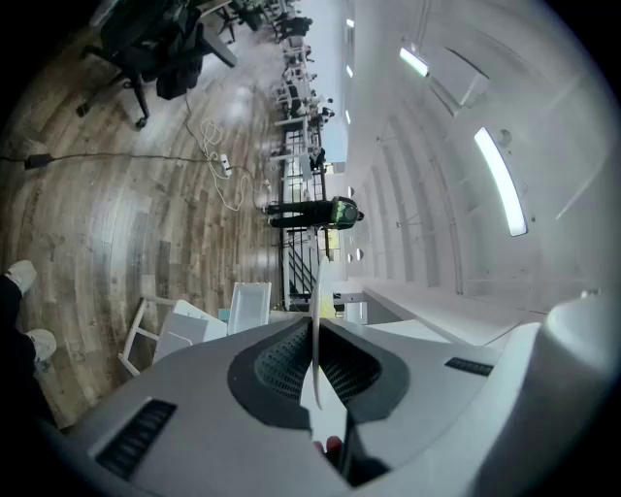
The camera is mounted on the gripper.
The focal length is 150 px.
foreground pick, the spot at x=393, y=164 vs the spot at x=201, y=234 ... The spot at x=201, y=234.
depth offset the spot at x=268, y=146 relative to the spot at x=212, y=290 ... 1.36 metres.
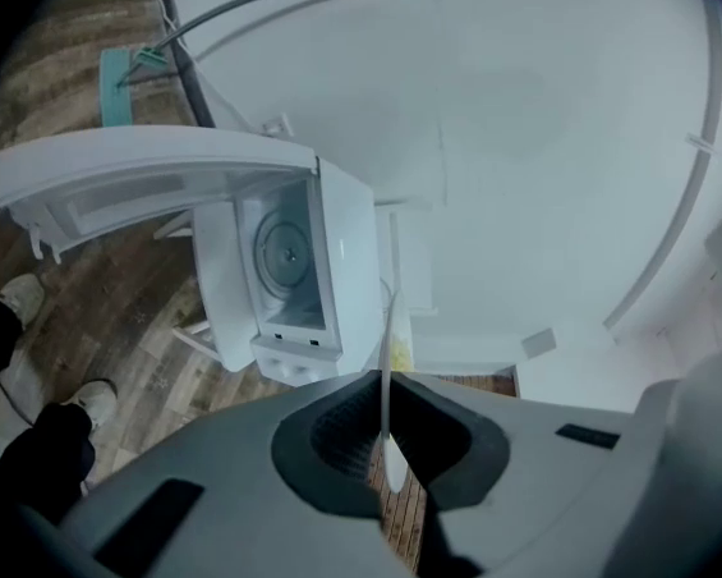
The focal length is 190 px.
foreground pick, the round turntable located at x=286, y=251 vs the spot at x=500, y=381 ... The round turntable located at x=286, y=251.
